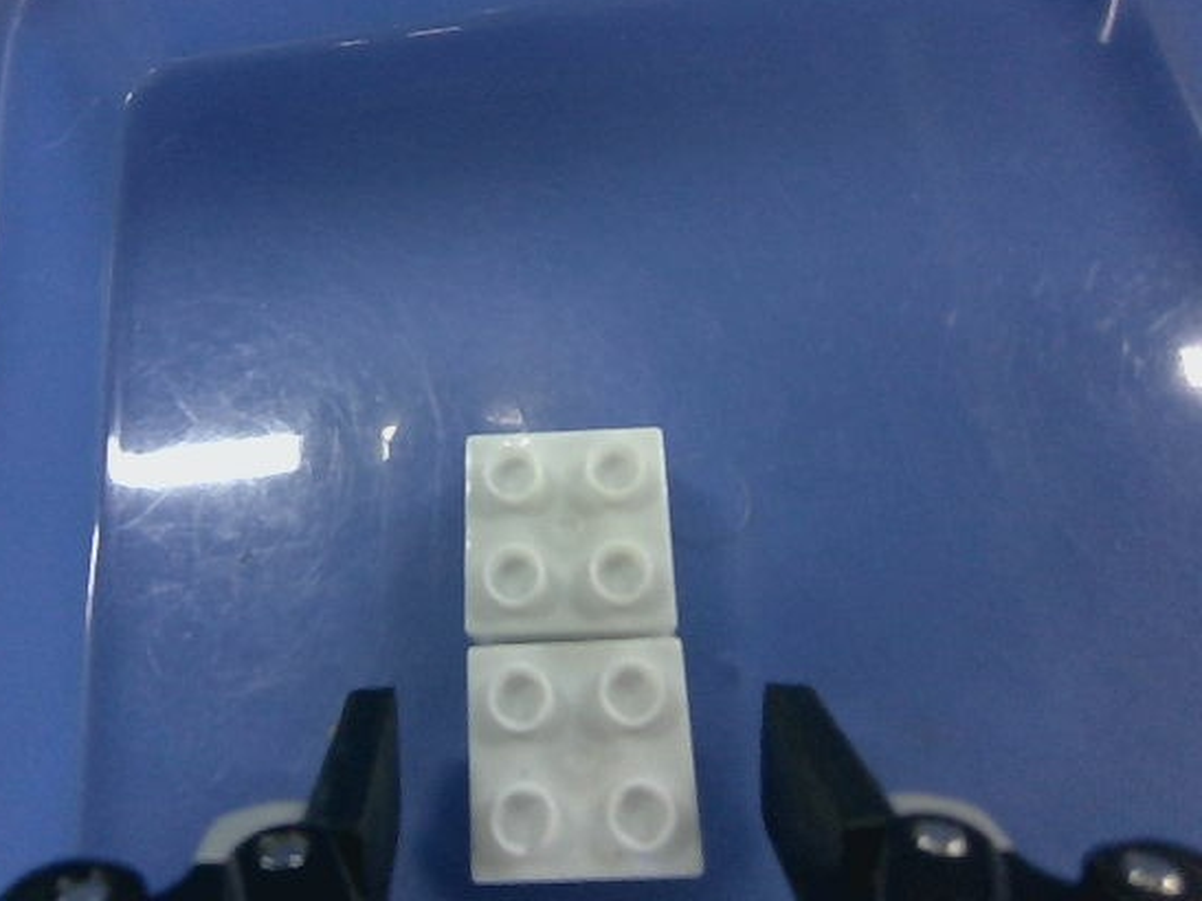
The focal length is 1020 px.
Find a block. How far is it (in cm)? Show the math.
Location: (579, 724)
Endpoints: (472, 766), (691, 756)
Size in pixels = √((691 − 472)² + (766 − 756)²) = 219 px
Physical size ≈ 3.2 cm
Depth = focal length × physical size / size in pixels = 1020 × 3.2 / 219 = 14.9 cm
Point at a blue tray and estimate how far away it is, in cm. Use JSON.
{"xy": [339, 163], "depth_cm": 21.6}
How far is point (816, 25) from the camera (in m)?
0.217
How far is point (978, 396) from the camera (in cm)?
18.1
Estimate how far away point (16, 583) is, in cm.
17.1
